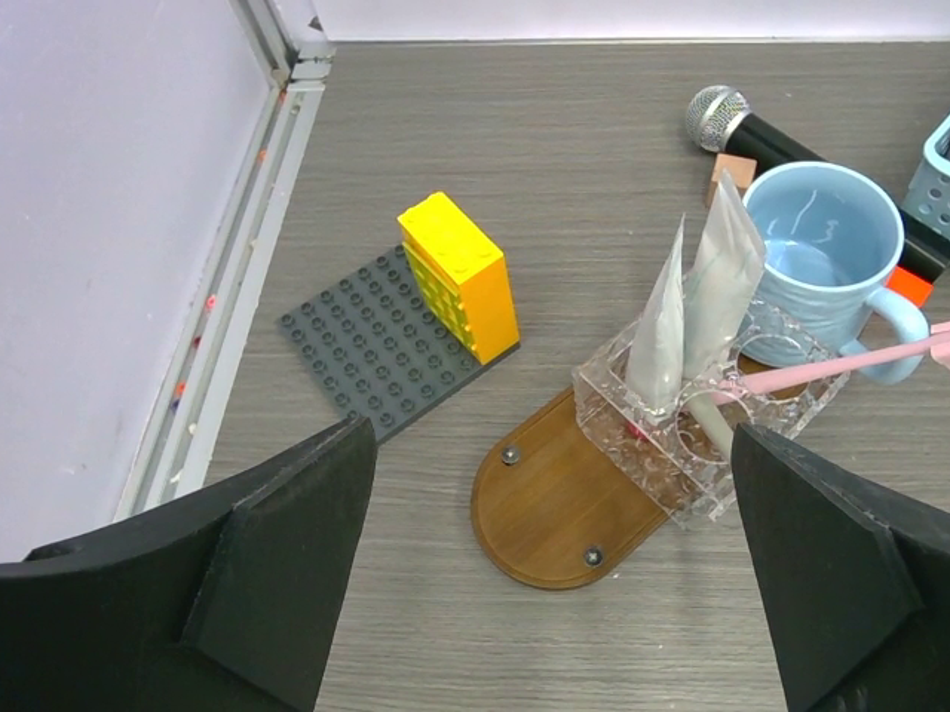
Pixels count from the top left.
Question: What is the depth value of the grey baseplate at (373, 350) in mm? Roughly is fine. Don't use digits.
Answer: Four hundred forty-four millimetres

Question: Work out how far left or right the yellow brick at (460, 275) is from the claw. In mm, please. Roughly is fine. Don't use digits.
Answer: Left fifty-three millimetres

Question: From the fingertips, how far forward (along the gripper axis) is the black microphone at (742, 131) in mm? Roughly is fine. Don't use digits.
Answer: Three hundred sixty-nine millimetres

Question: How far away is the light blue mug at (824, 258) from the hand's fingertips in mm? Roughly is fine. Don't use digits.
Answer: Three hundred thirty-eight millimetres

Question: Along the approach direction, how far must the gripper still advance to reach the pink toothbrush at (885, 355) in mm? Roughly is fine. Don't use digits.
Answer: Ninety-nine millimetres

Question: left or right to line up w/ the grey baseplate at (373, 350)?
Answer: Left

